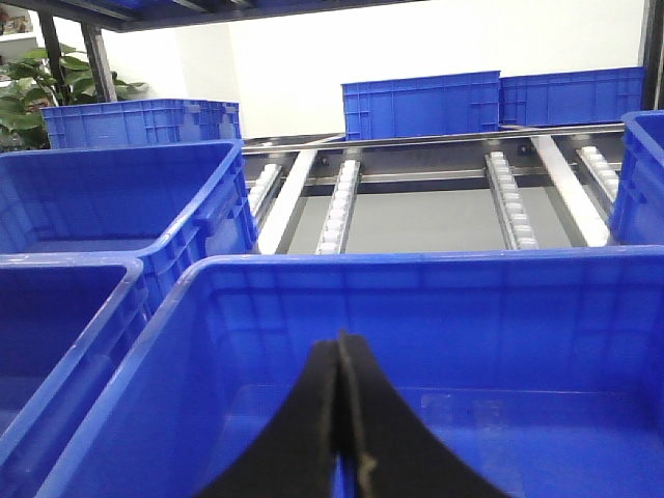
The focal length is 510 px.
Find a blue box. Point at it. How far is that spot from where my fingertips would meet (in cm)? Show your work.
Where the fingertips would meet: pixel (339, 376), depth ≈ 11.7 cm
Blue box: pixel (448, 104), depth ≈ 134.2 cm
Ahead = object depth − fingertip depth = 134.2 − 11.7 = 122.5 cm
Right of the fingertips ≈ 29.6 cm
Down from the fingertips ≈ -38.4 cm
Distance = √(ahead² + right² + down²) = √(122.5² + 29.6² + (-38.4)²) = 131.7 cm
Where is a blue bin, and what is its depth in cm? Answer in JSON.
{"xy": [524, 355], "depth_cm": 47.4}
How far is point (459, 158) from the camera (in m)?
1.065
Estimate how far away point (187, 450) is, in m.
0.430
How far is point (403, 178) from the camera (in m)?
1.068
